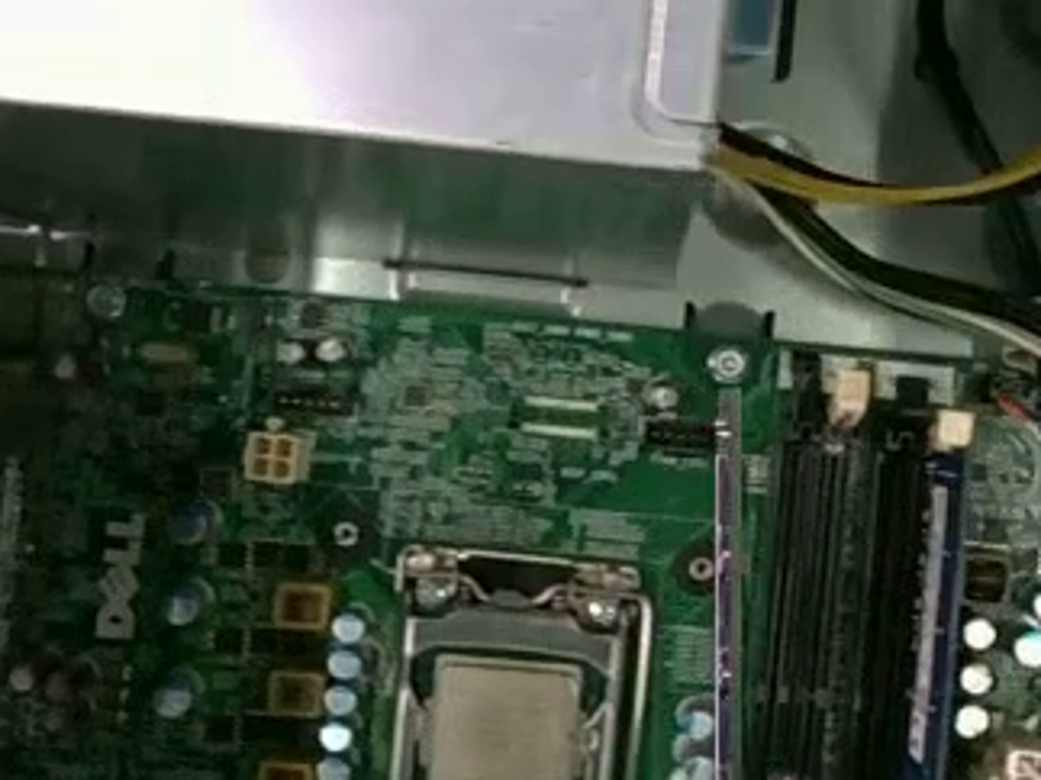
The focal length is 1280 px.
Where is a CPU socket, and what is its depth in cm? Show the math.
Pixel: (517, 672)
Endpoints: (399, 709), (621, 723)
Size in the image = sqrt((621 - 399)^2 + (723 - 709)^2) = 222 px
True size: about 4.6 cm
Distance from the camera = focal length * true size / size in the image = 1280 * 4.6 / 222 = 26.5 cm
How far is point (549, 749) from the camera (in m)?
0.262
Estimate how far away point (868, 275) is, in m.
0.265
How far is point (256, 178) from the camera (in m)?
0.168
